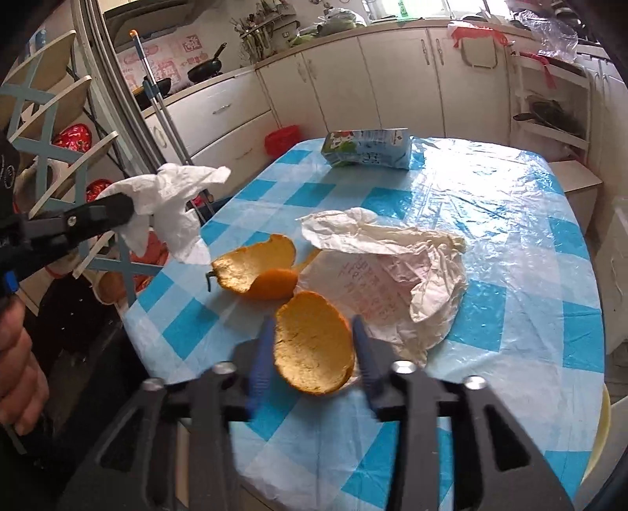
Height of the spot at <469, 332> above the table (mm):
0
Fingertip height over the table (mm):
38
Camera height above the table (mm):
150
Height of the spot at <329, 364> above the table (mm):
22
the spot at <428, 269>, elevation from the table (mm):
24
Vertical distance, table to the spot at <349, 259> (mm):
24
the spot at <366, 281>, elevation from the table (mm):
18
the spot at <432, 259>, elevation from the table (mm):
23
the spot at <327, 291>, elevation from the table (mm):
16
